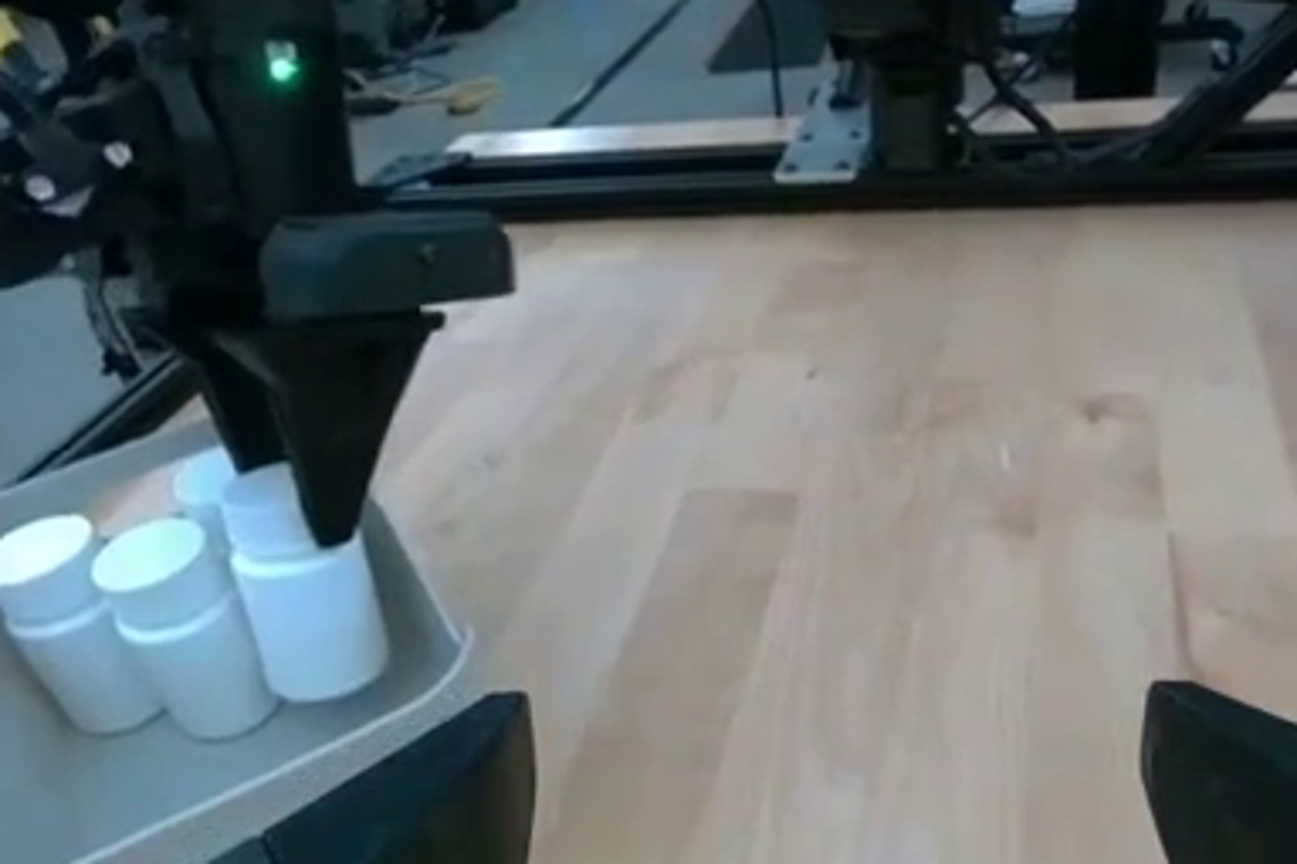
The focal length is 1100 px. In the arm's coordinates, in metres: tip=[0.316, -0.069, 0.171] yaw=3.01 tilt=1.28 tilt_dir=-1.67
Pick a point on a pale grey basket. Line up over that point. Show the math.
Pale grey basket: pixel (62, 821)
Spot straight below the gripper: below the picture
Error right in the picture ≈ -0.245 m
Error up in the picture ≈ 0.150 m
Picture right, in the arm's axes = (cos(yaw), sin(yaw)) = (cos(3.01), sin(3.01)) = (-0.991, 0.131)
Picture up, in the arm's axes = (-sin(yaw), cos(yaw)) = (-0.131, -0.991)
Move = error right × picture right + error up × picture up = -0.245 × (-0.991, 0.131) + 0.150 × (-0.131, -0.991) = (0.223, -0.181) m
Target = tip + move = (0.316, -0.069) + (0.223, -0.181) = (0.539, -0.250) m
Distance to move = √(0.223² + (-0.181)²) = 0.287 m
Lined up before the move (within 0.02 m)? 0.287 ≥ 0.02, so no
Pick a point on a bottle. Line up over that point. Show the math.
Bottle: pixel (160, 570)
Spot straight below the gripper: below the picture
Error right in the picture ≈ -0.202 m
Error up in the picture ≈ 0.191 m
Picture right, in the arm's axes = (cos(yaw), sin(yaw)) = (cos(3.01), sin(3.01)) = (-0.991, 0.131)
Picture up, in the arm's axes = (-sin(yaw), cos(yaw)) = (-0.131, -0.991)
Move = error right × picture right + error up × picture up = -0.202 × (-0.991, 0.131) + 0.191 × (-0.131, -0.991) = (0.175, -0.216) m
Target = tip + move = (0.316, -0.069) + (0.175, -0.216) = (0.491, -0.285) m
Distance to move = √(0.175² + (-0.216)²) = 0.278 m
Lined up before the move (within 0.02 m)? 0.278 ≥ 0.02, so no
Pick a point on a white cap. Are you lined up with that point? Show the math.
White cap: pixel (32, 567)
Spot straight below the gripper: below the picture
Error right in the picture ≈ -0.246 m
Error up in the picture ≈ 0.195 m
Picture right, in the arm's axes = (cos(yaw), sin(yaw)) = (cos(3.01), sin(3.01)) = (-0.991, 0.131)
Picture up, in the arm's axes = (-sin(yaw), cos(yaw)) = (-0.131, -0.991)
Move = error right × picture right + error up × picture up = -0.246 × (-0.991, 0.131) + 0.195 × (-0.131, -0.991) = (0.218, -0.225) m
Target = tip + move = (0.316, -0.069) + (0.218, -0.225) = (0.534, -0.294) m
Distance to move = √(0.218² + (-0.225)²) = 0.313 m
Lined up (within 0.02 m)? 0.313 ≥ 0.02, so no
